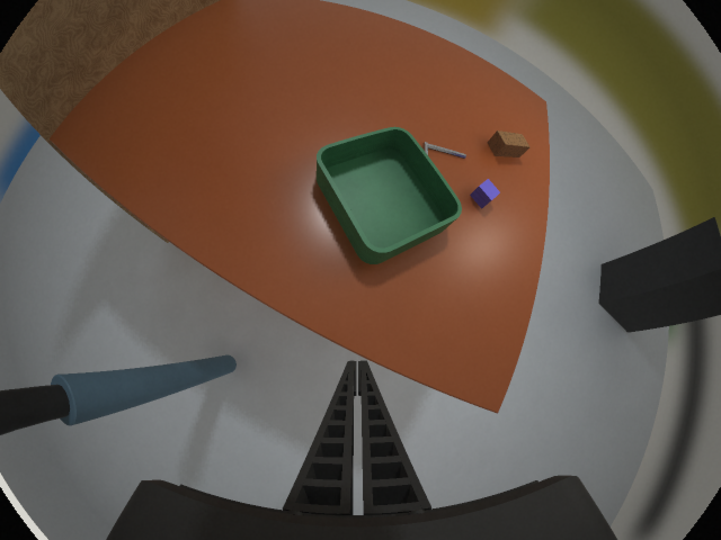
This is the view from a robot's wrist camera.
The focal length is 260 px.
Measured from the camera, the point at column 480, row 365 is 0.331 m away.
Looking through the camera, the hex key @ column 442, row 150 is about 0.410 m away.
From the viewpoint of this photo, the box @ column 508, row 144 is 0.404 m away.
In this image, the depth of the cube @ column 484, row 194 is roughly 0.372 m.
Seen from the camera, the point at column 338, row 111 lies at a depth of 0.406 m.
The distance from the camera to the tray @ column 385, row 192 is 0.371 m.
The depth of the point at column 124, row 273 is 1.100 m.
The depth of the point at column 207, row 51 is 0.424 m.
